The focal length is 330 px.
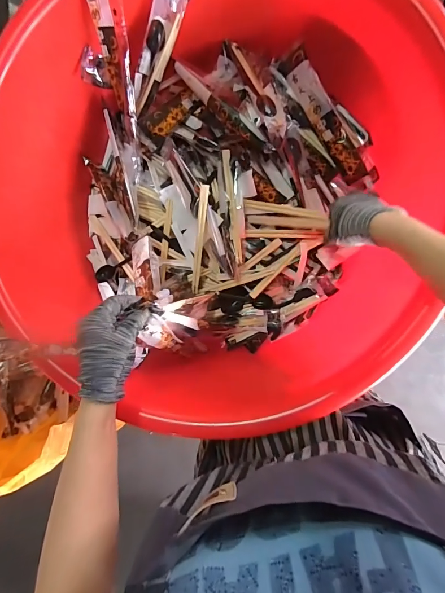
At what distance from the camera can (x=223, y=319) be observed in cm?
63.0

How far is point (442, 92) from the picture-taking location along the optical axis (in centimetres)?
40.7

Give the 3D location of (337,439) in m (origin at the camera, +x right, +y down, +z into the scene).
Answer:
(0.139, 0.173, 0.410)

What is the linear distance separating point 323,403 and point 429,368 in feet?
3.606

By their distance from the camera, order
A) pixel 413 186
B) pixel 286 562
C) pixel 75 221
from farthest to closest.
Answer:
pixel 75 221
pixel 413 186
pixel 286 562

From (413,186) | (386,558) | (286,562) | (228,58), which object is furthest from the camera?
(228,58)

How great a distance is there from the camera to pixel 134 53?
20.23 inches

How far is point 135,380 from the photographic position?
0.506 m

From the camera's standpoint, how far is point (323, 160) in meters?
0.577

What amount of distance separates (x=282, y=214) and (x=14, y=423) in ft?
2.482

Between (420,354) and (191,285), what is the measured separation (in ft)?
3.656

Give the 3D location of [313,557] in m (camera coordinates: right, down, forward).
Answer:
(0.055, 0.158, 0.207)

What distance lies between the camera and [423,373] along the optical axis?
51.87 inches

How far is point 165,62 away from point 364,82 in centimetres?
31.6

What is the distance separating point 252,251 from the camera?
1.983 feet

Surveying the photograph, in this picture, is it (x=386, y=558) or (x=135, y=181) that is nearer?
(x=386, y=558)

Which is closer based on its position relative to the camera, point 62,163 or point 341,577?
point 341,577

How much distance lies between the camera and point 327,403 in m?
0.433

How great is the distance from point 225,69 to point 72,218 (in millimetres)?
388

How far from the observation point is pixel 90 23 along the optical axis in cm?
47.6

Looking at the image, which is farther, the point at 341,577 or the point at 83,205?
the point at 83,205

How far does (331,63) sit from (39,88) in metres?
0.463

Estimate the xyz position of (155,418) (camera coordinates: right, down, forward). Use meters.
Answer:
(-0.091, 0.162, 0.447)
